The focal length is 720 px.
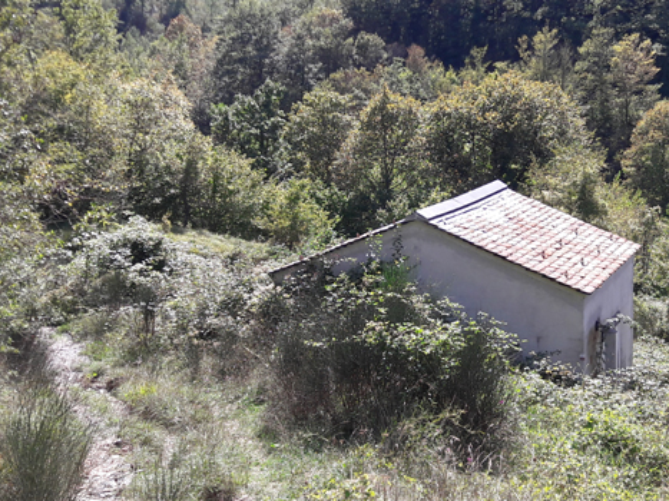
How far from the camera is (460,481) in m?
5.43

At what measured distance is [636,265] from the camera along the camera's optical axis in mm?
23038

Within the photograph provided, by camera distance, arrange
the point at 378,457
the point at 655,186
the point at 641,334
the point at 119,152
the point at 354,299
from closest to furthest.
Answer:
the point at 378,457 → the point at 354,299 → the point at 641,334 → the point at 119,152 → the point at 655,186

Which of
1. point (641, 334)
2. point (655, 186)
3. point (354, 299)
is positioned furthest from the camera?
point (655, 186)

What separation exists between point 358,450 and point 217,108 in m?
29.2

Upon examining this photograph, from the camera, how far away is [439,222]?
38.3 feet

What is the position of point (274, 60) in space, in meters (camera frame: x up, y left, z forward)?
(11.38, 3.48, 44.31)

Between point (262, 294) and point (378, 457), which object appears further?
point (262, 294)

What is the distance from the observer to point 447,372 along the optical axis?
7180mm

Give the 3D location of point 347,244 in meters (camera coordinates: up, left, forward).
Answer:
(0.11, -0.24, 12.05)

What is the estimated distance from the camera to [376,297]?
8.67 meters

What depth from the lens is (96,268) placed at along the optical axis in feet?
44.8

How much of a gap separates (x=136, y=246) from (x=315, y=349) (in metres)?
8.19

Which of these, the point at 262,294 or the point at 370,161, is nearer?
the point at 262,294

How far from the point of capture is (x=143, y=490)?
18.4 feet

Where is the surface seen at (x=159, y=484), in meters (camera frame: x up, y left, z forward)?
(-1.76, 1.29, 5.68)

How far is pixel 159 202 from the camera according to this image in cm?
2208

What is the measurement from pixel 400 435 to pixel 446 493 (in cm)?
117

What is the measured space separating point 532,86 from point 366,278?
1848cm

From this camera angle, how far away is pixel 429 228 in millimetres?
11665

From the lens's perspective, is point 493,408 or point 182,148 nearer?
point 493,408

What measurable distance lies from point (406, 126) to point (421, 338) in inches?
734

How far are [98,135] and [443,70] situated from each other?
38.2 meters
